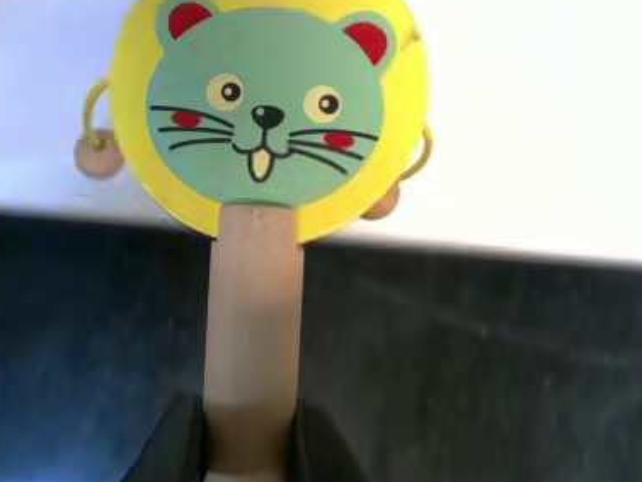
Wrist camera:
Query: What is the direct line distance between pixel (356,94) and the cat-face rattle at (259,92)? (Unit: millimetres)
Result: 15 millimeters
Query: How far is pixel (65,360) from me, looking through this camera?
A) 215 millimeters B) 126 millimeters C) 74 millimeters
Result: A
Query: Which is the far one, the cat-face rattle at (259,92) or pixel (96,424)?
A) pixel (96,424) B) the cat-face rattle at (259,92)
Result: A
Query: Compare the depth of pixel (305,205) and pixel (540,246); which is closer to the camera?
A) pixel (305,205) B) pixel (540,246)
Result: A
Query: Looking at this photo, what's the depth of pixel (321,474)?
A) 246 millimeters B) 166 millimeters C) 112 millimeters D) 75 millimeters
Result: D
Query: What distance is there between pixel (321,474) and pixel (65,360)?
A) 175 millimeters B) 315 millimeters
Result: A
